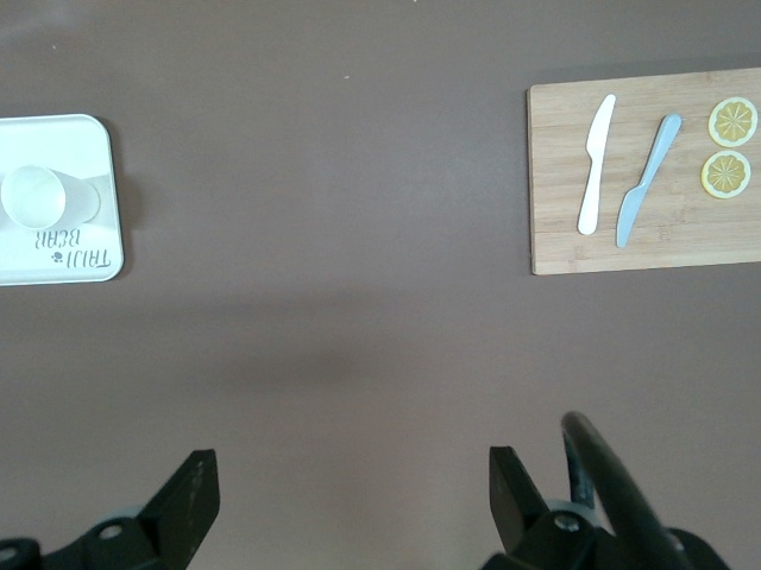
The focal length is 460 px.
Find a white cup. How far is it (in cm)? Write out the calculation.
Location: (43, 198)
Endpoints: (49, 170), (49, 227)
Apparent span = 227 − 170 = 57 px
Physical span ≈ 7.0 cm
Distance from the camera = focal length × physical span / apparent span = 460 × 7.0 / 57 = 56.5 cm
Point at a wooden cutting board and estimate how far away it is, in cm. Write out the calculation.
Location: (685, 226)
Endpoints: (641, 77), (652, 267)
Apparent span = √((652 − 641)² + (267 − 77)²) = 190 px
Physical span ≈ 23.8 cm
Distance from the camera = focal length × physical span / apparent span = 460 × 23.8 / 190 = 57.6 cm
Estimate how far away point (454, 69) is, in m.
0.58
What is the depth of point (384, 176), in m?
0.60
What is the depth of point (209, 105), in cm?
59.7
